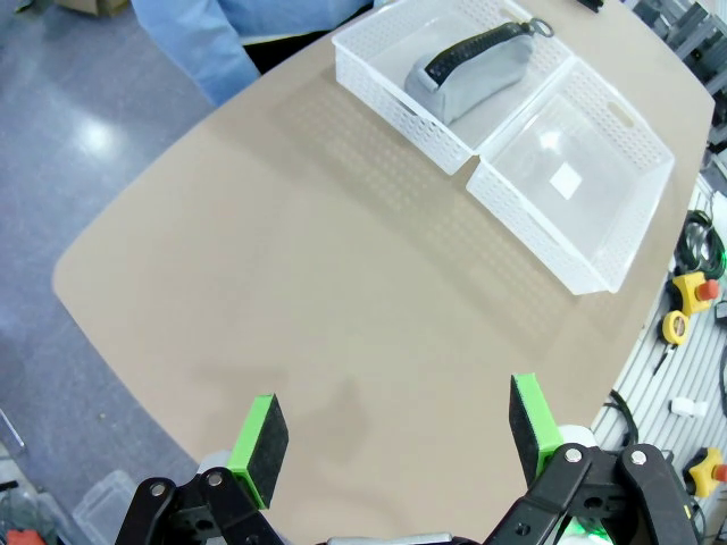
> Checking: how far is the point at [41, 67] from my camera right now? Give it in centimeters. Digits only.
136.7
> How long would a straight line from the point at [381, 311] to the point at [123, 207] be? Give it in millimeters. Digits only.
313
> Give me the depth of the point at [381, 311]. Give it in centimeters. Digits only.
42.8
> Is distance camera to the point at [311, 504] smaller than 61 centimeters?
Yes
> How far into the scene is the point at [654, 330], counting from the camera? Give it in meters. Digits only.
0.641
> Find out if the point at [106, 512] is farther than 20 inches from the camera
Yes
